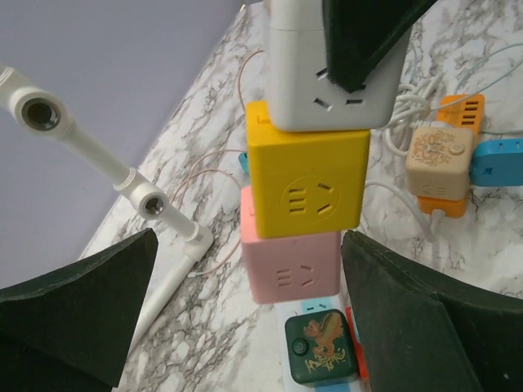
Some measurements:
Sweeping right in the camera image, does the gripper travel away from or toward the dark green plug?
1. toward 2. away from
1
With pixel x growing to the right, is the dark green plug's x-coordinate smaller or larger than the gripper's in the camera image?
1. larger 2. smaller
1
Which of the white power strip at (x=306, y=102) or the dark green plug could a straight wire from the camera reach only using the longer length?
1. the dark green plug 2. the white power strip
1
